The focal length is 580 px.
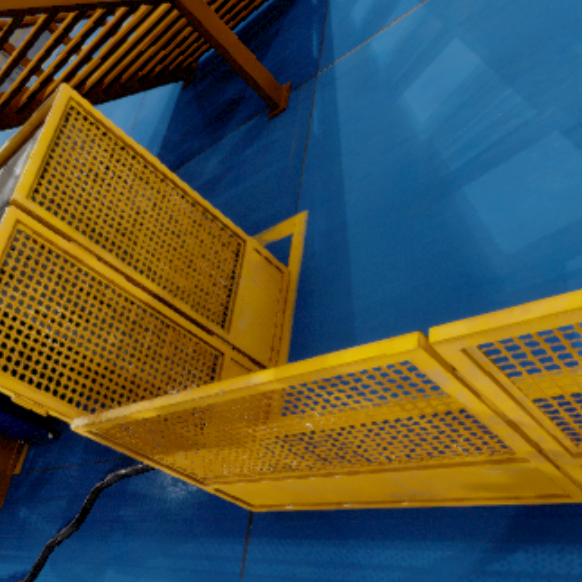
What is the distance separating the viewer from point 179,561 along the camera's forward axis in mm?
3932

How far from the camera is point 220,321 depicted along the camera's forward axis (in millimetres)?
4100

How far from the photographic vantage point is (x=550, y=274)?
3448 millimetres

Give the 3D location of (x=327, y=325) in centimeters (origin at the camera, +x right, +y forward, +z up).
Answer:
(23, 430, -27)

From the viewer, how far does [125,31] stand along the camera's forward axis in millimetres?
6129

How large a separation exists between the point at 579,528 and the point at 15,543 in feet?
17.2

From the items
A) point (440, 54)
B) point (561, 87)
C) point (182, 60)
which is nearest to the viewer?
point (561, 87)

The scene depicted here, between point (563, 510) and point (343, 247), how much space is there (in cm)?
245

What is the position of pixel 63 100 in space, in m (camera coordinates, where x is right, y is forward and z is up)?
(-1.42, 3.50, 1.17)

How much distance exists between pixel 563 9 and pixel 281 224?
2.41 meters

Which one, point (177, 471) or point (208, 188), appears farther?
point (208, 188)

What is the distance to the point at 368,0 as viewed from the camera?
6457 mm

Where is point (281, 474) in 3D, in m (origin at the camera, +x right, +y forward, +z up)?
(-0.06, 3.08, -1.01)

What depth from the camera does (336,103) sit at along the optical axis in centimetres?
583

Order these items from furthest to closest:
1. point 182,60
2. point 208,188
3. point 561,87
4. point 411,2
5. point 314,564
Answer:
point 182,60
point 208,188
point 411,2
point 561,87
point 314,564

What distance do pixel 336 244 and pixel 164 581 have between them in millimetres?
2870

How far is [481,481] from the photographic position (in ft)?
9.00

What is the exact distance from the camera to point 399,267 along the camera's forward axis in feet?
13.7

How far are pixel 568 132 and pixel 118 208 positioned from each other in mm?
2765

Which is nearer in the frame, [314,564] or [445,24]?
[314,564]

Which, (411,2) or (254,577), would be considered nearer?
(254,577)

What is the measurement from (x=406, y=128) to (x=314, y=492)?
9.86ft

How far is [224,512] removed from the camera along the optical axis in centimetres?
392
